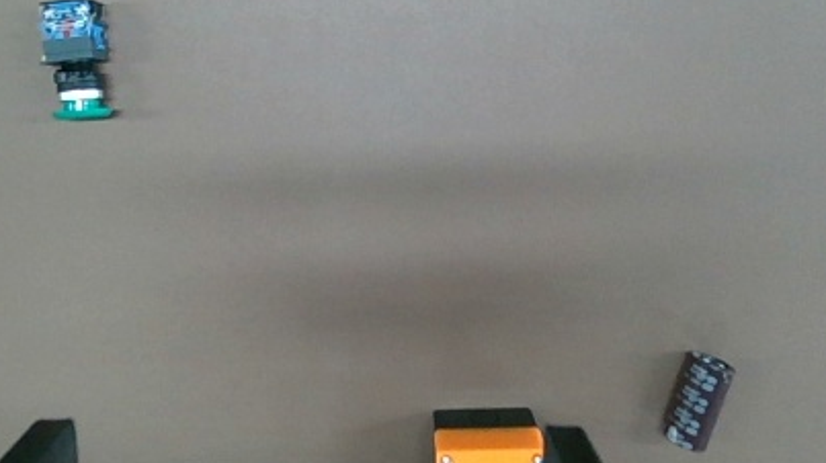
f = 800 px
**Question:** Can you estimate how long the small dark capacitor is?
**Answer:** 0.065 m

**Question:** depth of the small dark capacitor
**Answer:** 0.535 m

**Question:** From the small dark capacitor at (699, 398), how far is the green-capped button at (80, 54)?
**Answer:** 0.473 m

